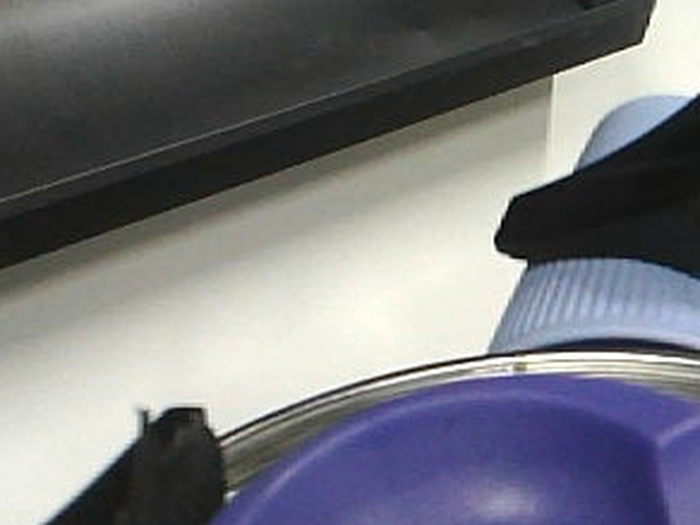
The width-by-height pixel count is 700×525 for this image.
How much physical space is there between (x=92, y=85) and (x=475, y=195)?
0.20 metres

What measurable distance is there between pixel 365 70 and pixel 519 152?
136 millimetres

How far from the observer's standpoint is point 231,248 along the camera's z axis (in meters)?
0.50

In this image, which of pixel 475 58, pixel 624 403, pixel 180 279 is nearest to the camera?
pixel 624 403

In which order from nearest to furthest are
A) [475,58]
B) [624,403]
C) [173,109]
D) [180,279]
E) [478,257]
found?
[624,403]
[173,109]
[475,58]
[180,279]
[478,257]

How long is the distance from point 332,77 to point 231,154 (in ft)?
0.18

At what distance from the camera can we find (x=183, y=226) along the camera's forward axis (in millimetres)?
488

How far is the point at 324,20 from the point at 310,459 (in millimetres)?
362

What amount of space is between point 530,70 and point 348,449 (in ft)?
1.26

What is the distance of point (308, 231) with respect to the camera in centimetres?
51.5

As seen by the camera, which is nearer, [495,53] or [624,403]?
[624,403]

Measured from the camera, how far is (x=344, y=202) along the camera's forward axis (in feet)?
1.71

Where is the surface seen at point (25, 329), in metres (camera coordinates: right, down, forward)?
(-0.119, 0.024, 0.465)

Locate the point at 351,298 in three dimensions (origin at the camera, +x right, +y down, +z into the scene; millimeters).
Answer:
(1, 16, 531)

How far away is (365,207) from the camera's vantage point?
20.74 inches

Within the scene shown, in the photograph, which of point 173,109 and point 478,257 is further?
point 478,257

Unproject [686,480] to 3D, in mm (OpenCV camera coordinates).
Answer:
(29, 19, 103)

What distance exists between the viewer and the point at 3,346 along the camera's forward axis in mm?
462

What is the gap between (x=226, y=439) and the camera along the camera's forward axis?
0.610ft

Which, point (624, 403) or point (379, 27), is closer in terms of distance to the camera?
point (624, 403)

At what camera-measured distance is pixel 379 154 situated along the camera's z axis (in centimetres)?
52.5

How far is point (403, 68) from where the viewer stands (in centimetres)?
45.6

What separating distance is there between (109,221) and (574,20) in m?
0.20
